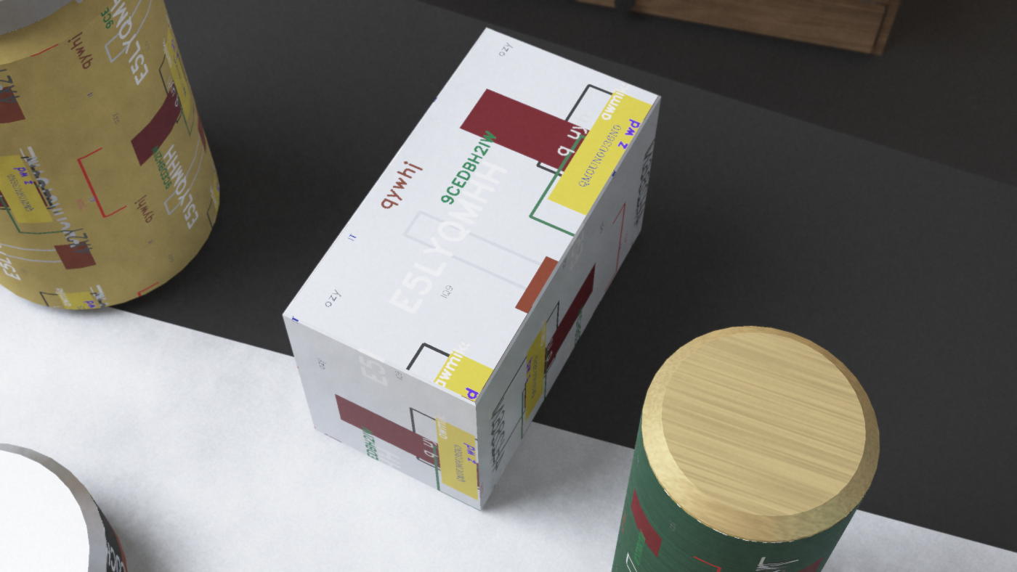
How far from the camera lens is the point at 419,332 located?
0.375 meters

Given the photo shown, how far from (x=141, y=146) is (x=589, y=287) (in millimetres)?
149

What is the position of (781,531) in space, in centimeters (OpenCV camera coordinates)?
(5.8, 5.2, 28.6)

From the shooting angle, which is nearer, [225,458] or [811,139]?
[225,458]

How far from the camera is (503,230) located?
39.3cm

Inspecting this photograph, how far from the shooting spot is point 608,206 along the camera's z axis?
415mm

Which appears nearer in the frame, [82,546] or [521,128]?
[82,546]

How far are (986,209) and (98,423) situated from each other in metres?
0.323

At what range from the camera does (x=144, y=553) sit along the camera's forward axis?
0.421 m

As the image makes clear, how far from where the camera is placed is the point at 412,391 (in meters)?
0.377

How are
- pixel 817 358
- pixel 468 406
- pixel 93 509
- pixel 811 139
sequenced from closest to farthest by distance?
pixel 817 358 < pixel 468 406 < pixel 93 509 < pixel 811 139

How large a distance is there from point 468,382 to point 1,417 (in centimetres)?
17.7

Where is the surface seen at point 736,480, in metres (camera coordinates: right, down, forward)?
(0.049, 0.042, 0.289)

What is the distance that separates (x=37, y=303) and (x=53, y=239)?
4.6 cm

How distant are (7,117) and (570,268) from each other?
16.6 centimetres

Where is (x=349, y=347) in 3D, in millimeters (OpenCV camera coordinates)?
(-44, 17, 374)

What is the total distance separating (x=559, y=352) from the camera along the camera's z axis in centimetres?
43.9

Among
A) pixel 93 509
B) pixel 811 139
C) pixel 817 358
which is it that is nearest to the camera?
pixel 817 358

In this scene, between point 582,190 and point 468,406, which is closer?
point 468,406

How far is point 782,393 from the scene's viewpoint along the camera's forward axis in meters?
0.300

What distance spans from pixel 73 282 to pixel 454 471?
14.5 cm

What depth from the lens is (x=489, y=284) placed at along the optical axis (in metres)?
0.383

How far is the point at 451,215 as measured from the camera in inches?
15.58
